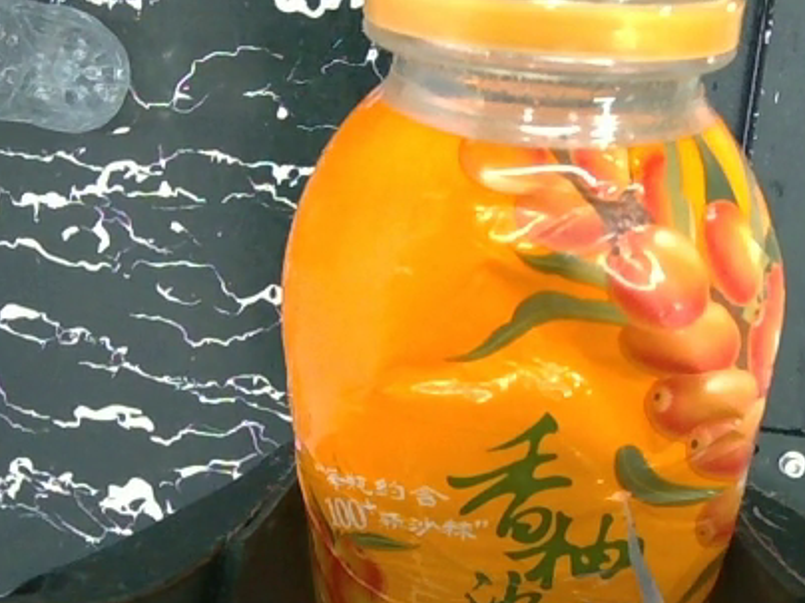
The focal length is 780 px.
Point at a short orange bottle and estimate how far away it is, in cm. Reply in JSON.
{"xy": [527, 391], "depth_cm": 8.0}
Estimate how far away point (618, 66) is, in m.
0.071
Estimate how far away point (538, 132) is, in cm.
7.4
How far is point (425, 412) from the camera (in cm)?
8.1
